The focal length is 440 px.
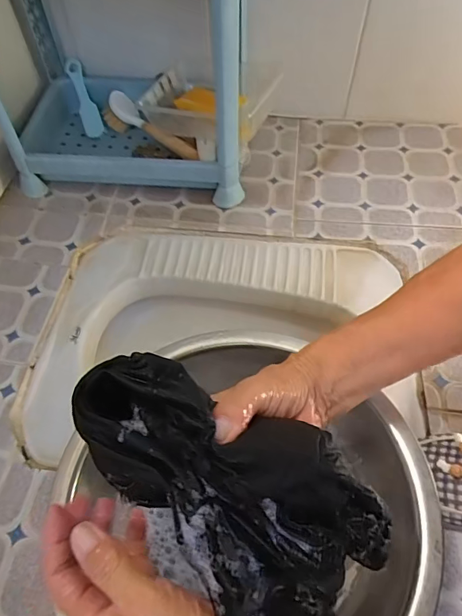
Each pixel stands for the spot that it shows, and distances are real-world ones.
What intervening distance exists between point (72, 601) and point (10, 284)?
491mm

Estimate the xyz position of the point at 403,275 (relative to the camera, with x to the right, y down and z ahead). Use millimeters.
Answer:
(251, -48, 644)

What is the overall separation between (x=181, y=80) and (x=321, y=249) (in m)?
0.43

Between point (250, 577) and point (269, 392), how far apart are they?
0.383 feet

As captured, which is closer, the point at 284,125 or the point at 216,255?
the point at 216,255

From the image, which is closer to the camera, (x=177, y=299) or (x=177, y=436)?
(x=177, y=436)

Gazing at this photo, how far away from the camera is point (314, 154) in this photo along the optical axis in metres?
0.81

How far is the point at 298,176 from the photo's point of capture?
769 mm

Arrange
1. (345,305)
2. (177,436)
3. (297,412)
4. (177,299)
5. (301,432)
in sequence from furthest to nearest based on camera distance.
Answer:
(177,299)
(345,305)
(297,412)
(301,432)
(177,436)

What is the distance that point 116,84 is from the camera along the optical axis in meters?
0.84

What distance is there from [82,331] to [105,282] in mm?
88

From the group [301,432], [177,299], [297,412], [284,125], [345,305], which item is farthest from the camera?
[284,125]

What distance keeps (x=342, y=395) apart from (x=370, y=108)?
0.86 metres

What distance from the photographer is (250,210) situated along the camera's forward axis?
0.73 metres

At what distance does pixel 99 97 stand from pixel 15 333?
494 millimetres

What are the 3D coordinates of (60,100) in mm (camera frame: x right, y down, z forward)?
(-324, -395, 838)

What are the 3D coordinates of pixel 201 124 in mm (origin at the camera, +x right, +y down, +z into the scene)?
(-47, -292, 701)

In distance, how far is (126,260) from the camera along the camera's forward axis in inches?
27.14

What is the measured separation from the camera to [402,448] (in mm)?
404

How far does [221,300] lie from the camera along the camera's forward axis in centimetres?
68.4

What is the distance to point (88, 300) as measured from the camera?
2.124 feet

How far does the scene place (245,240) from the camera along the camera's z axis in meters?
0.70
